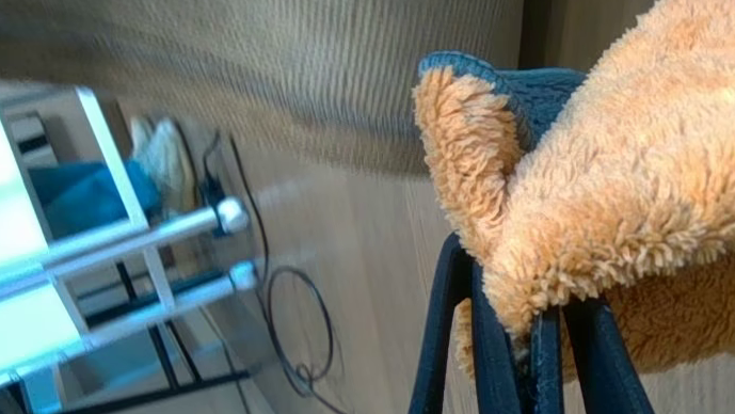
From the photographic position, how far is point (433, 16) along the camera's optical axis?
0.28 m

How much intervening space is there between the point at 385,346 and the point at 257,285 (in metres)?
0.62

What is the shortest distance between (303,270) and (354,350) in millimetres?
158

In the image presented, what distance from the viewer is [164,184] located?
1.56 metres

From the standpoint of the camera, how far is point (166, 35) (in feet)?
0.95

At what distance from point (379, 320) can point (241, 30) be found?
54.1cm

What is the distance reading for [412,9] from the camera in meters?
0.27

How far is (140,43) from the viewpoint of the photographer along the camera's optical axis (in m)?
0.29

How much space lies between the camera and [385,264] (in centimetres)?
70.0

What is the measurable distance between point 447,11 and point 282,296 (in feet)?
3.17

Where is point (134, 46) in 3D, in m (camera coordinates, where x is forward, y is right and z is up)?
(0.292, -0.091, 0.063)

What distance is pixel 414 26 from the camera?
277 mm

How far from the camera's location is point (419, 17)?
0.902 ft

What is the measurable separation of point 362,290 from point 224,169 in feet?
1.88

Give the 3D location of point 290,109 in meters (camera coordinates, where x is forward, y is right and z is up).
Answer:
(0.301, -0.032, 0.040)

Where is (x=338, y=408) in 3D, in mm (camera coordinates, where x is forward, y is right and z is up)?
(1118, -47, -331)

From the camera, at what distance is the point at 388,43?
11.06 inches
